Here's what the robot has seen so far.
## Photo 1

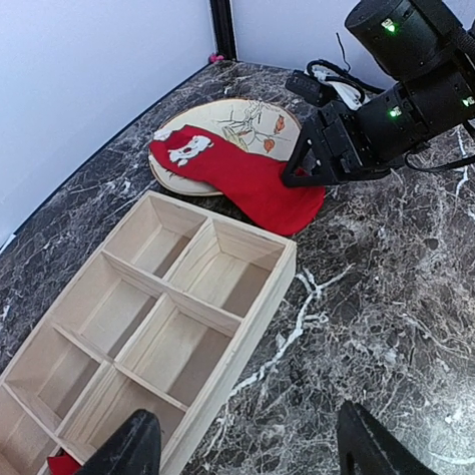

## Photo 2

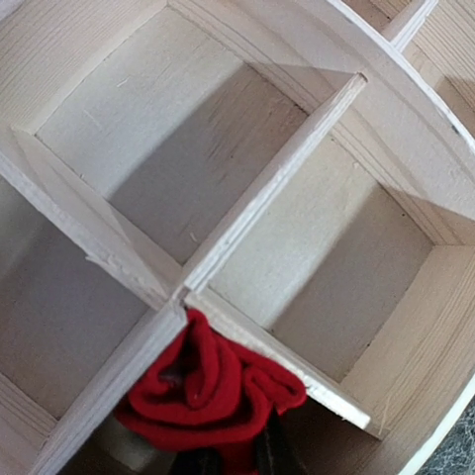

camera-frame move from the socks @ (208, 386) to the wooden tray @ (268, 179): 1.3 centimeters right, 4.5 centimeters up and 0.8 centimeters forward
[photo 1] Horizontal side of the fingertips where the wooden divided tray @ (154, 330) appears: left
